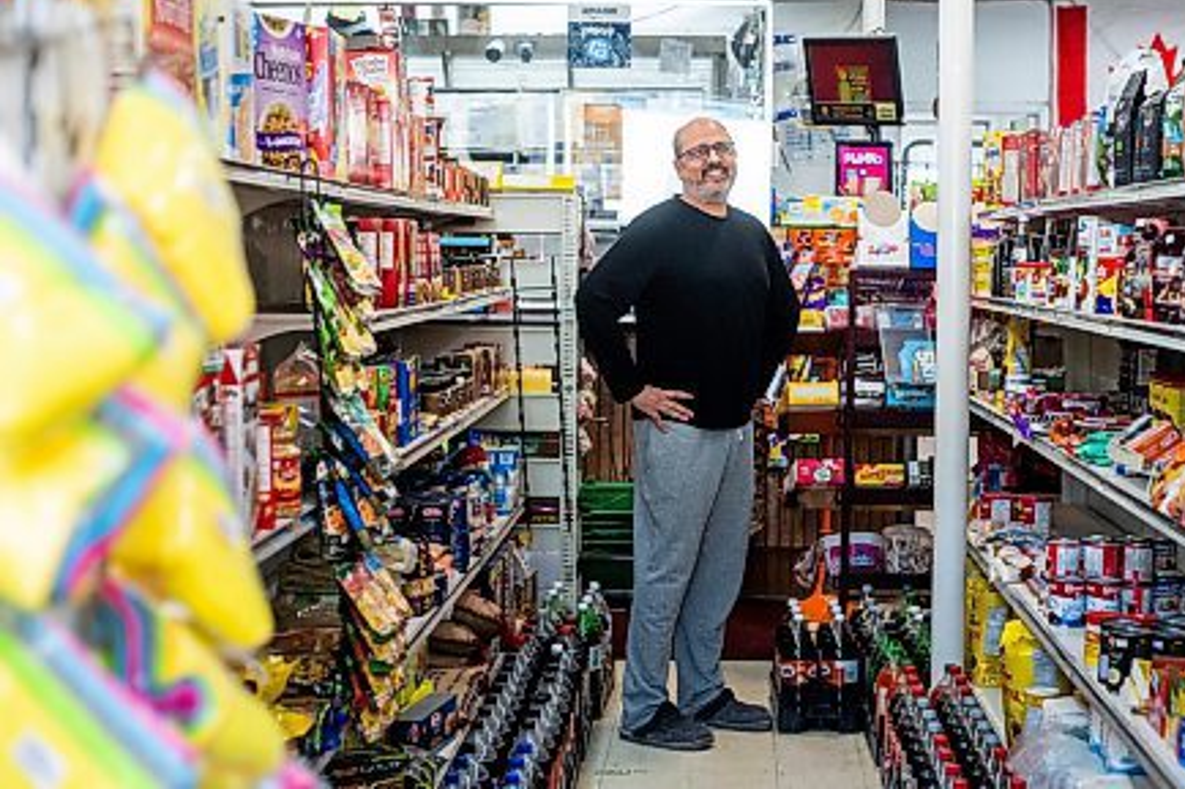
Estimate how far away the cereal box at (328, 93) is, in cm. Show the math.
Edges: (325, 27), (327, 178)
True span ≈ 32.8 cm
Apparent span = sqrt((327 - 325)^2 + (178 - 27)^2) = 151 px
Focal length ≈ 1560 px
Depth = focal length * true span / apparent span = 1560 * 32.8 / 151 = 338.9 cm
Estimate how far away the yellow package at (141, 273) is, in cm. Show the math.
Edges: (81, 178), (192, 403)
True span ≈ 16.2 cm
Apparent span = sqrt((192 - 81)^2 + (403 - 178)^2) = 251 px
Depth = focal length * true span / apparent span = 1560 * 16.2 / 251 = 100.7 cm
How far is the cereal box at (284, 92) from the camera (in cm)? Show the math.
Edges: (280, 18), (280, 168)
True span ≈ 28.9 cm
Apparent span = 168 - 18 = 150 px
Depth = focal length * true span / apparent span = 1560 * 28.9 / 150 = 300.6 cm
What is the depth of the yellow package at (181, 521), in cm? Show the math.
Edges: (179, 421), (257, 649)
True span ≈ 15.8 cm
Apparent span = sqrt((257 - 179)^2 + (649 - 421)^2) = 241 px
Depth = focal length * true span / apparent span = 1560 * 15.8 / 241 = 102.3 cm
